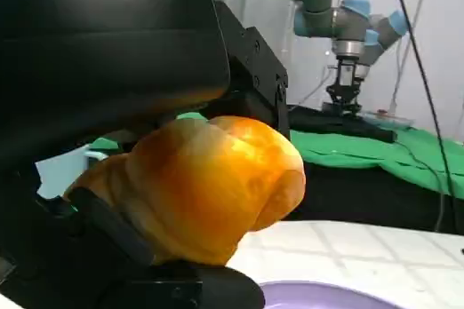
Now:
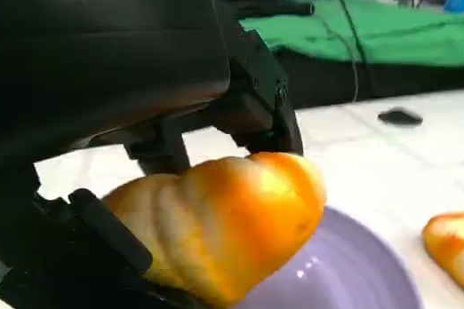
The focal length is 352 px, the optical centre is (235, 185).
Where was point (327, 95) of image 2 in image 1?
[410, 218]
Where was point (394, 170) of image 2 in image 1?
out of view
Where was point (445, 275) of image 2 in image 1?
out of view
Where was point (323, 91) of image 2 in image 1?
[406, 214]
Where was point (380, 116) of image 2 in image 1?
[463, 251]
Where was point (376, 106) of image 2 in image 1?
[457, 241]
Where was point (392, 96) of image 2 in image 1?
out of view
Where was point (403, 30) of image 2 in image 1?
out of view
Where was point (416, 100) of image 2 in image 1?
out of view
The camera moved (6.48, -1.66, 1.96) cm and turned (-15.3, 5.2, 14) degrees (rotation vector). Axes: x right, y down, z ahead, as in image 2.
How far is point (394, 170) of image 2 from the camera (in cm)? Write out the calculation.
In image 1: out of view, so can't triangulate
Depth ≈ 34.3 cm
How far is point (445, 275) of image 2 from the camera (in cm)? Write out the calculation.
In image 1: out of view, so can't triangulate
Depth ≈ 22.6 cm
